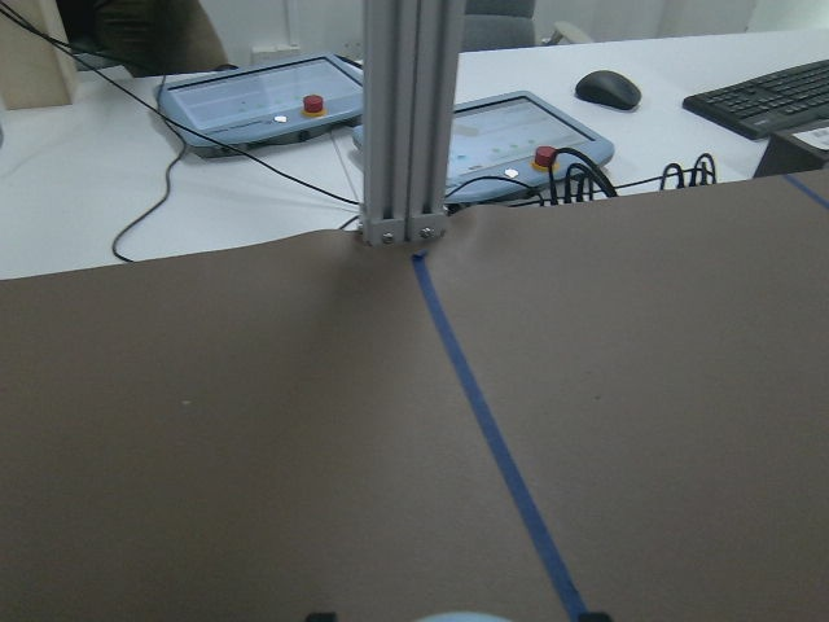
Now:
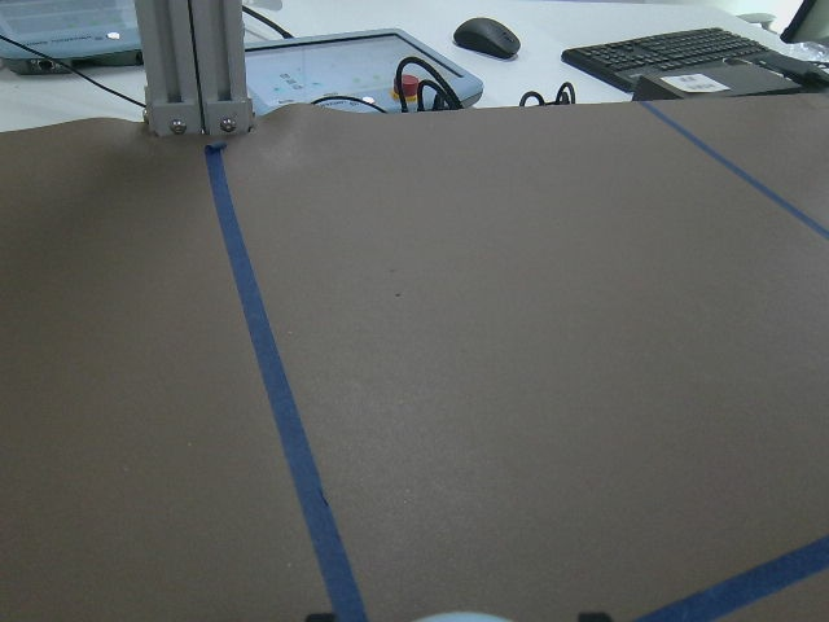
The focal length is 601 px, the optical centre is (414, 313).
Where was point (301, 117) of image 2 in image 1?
[481, 218]
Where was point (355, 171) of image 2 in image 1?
[537, 271]
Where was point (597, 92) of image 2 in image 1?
[724, 142]
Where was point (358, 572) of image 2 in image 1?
out of view
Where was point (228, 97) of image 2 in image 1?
[429, 210]
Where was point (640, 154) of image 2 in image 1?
[792, 237]
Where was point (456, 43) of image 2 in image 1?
[578, 96]
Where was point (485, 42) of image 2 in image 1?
[607, 95]
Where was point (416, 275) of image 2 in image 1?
[611, 376]
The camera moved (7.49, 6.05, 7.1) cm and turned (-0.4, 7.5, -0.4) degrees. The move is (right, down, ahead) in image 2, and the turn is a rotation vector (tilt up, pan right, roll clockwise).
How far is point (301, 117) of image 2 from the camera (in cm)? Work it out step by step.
In image 1: (481, 218)
Lens distortion: small
Corrected for the turn = (481, 218) rotated by (0.4, -7.5, 0.4) degrees = (403, 214)
Parallax in x = 403 − 301 = 102 px
Pixels from centre = 403 − 414 = -11 px
Depth = (focal length × move right − pixels from centre × move ahead) ÷ parallax = (601 × 7.49 − (-11) × 7.1) ÷ 102 = (4501.49 − (-78.1)) ÷ 102 = 4579.59 ÷ 102 = 44.9 cm
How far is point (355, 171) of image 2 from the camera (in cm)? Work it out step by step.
In image 1: (537, 271)
Lens distortion: small
Corrected for the turn = (537, 271) rotated by (0.4, -7.5, 0.4) degrees = (457, 268)
Parallax in x = 457 − 355 = 102 px
Pixels from centre = 457 − 414 = 43 px
Depth = (focal length × move right − pixels from centre × move ahead) ÷ parallax = (601 × 7.49 − 43 × 7.1) ÷ 102 = (4501.49 − 305.3) ÷ 102 = 4196.19 ÷ 102 = 41.1 cm
